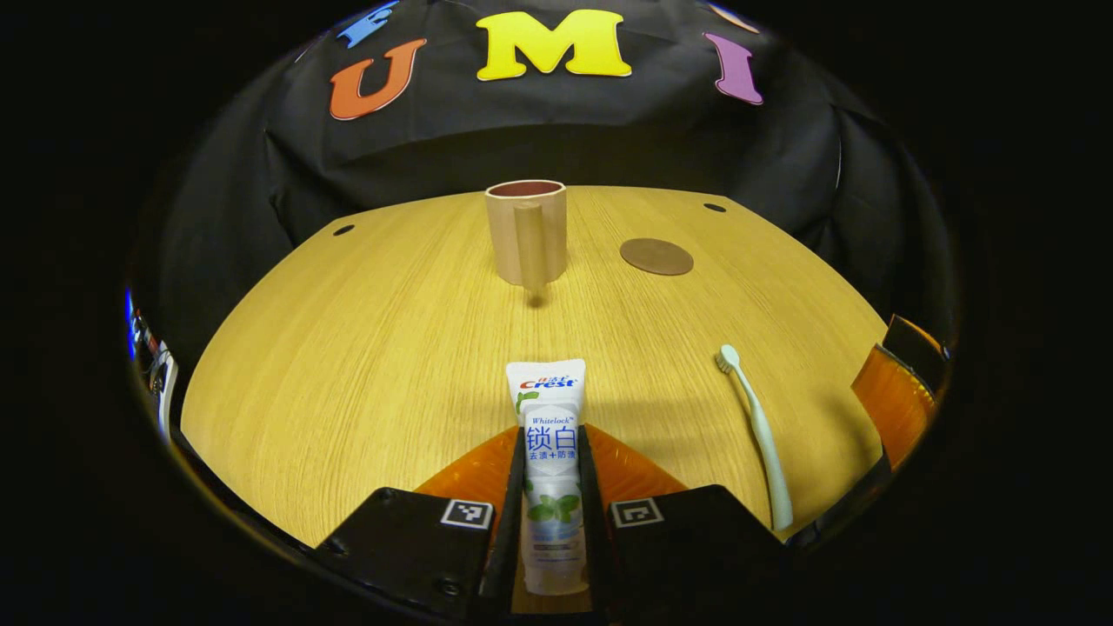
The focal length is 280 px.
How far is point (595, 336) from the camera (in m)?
0.221
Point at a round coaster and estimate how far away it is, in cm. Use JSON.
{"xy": [655, 255], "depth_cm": 32.6}
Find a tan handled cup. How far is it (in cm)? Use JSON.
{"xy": [527, 209], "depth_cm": 20.5}
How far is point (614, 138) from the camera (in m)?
0.504
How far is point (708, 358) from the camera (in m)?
0.199
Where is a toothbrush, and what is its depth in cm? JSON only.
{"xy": [728, 359], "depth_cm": 18.7}
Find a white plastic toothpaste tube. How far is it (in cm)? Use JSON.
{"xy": [546, 383], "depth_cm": 15.9}
